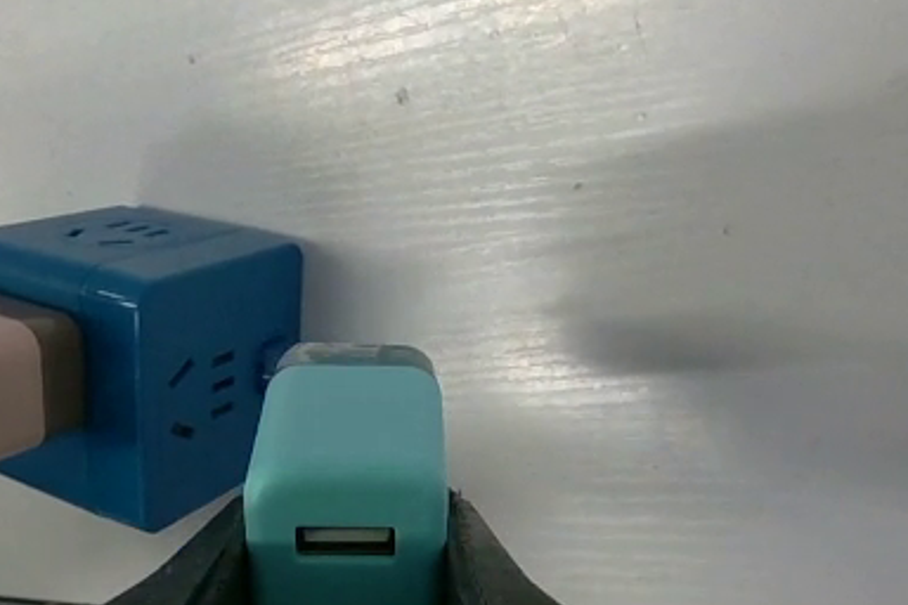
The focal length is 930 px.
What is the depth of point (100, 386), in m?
0.195
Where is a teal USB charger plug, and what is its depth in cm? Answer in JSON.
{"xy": [348, 502], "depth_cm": 11.8}
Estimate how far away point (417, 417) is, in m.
0.130
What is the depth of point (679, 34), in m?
0.176
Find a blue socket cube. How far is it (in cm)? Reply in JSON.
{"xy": [185, 306], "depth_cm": 19.5}
